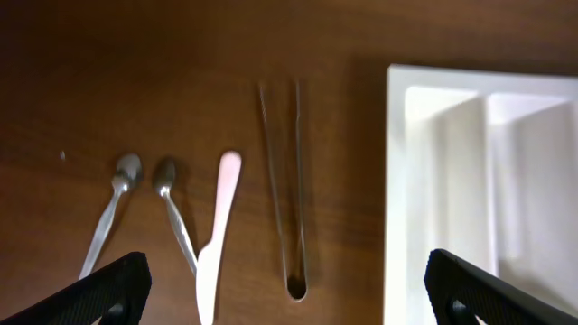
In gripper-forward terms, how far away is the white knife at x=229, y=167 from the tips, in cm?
20.8
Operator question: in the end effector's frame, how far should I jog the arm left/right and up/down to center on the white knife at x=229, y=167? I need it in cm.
left: 6.4 and down: 7.0
